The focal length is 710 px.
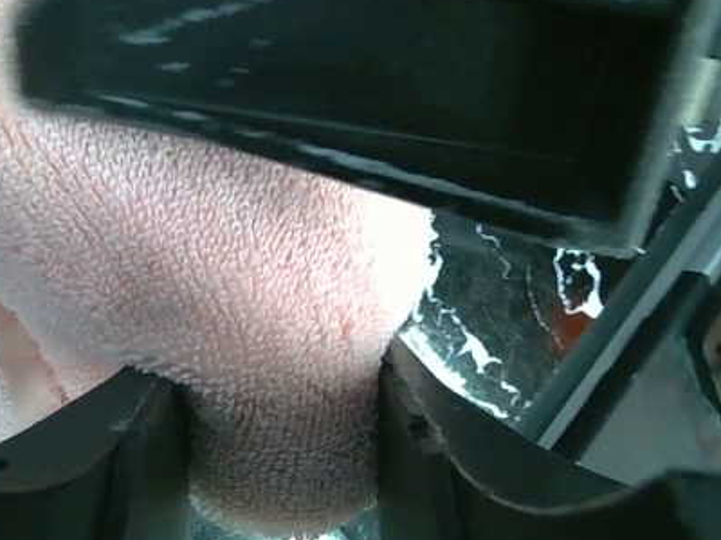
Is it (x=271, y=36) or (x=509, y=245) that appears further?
(x=509, y=245)

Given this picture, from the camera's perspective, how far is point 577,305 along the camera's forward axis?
0.951ft

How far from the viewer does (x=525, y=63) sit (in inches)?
3.00

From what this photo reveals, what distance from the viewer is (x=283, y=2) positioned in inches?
3.14

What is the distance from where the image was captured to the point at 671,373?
1.113 feet

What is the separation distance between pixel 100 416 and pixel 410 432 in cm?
4.2

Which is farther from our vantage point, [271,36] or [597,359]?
[597,359]

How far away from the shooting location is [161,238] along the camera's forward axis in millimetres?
103

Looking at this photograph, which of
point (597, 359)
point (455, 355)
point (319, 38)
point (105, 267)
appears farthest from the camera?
point (597, 359)

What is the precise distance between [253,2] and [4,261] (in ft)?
0.191

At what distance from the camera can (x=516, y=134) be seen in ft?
0.257

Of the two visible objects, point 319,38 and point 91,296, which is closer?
point 319,38

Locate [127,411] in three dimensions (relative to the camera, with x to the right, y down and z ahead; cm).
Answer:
(-3.2, 1.9, 9.3)

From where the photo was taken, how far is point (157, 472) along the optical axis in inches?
3.83

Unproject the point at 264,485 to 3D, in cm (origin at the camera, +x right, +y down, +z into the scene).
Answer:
(-1.7, 3.7, 12.0)

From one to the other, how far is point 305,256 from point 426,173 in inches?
1.27

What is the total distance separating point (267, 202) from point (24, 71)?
38 millimetres

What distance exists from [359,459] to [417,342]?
0.117 metres

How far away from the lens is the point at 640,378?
324mm

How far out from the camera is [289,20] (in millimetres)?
81

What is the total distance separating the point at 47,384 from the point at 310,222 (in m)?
0.076

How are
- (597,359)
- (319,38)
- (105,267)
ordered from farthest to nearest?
(597,359)
(105,267)
(319,38)

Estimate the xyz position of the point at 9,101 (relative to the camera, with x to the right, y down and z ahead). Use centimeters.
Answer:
(-4.8, -2.3, 9.1)
